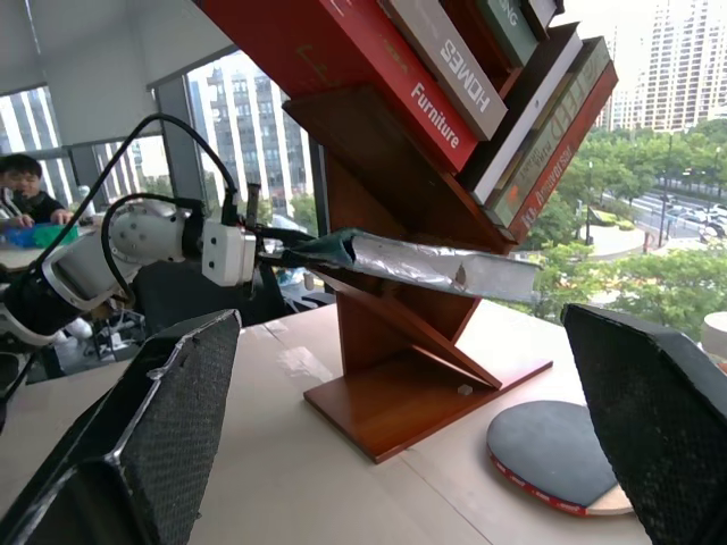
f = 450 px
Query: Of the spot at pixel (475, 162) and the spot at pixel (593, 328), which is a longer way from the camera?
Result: My answer is the spot at pixel (475, 162).
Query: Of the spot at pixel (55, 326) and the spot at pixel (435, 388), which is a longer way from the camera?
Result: My answer is the spot at pixel (435, 388).
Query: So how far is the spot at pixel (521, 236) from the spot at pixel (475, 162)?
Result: Roughly 77 mm in a straight line.
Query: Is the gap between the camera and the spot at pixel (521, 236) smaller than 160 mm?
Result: no
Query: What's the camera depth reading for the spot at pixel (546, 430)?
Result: Somewhere near 441 mm.
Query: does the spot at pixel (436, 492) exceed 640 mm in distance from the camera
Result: no
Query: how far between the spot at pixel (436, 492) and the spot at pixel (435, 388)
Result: Approximately 159 mm.
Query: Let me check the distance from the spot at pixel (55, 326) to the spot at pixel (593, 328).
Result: It's about 482 mm.
